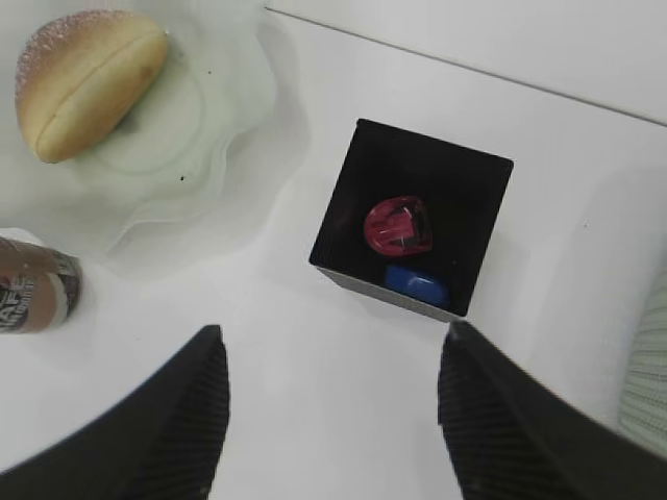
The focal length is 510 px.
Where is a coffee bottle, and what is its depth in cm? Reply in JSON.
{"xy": [31, 297], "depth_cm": 30.8}
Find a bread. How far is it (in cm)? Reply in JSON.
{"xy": [89, 78], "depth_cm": 32.6}
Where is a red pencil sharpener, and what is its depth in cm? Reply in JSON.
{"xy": [396, 225], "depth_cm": 29.6}
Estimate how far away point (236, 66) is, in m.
0.356
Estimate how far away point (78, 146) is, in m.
0.346
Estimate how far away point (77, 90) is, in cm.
32.4
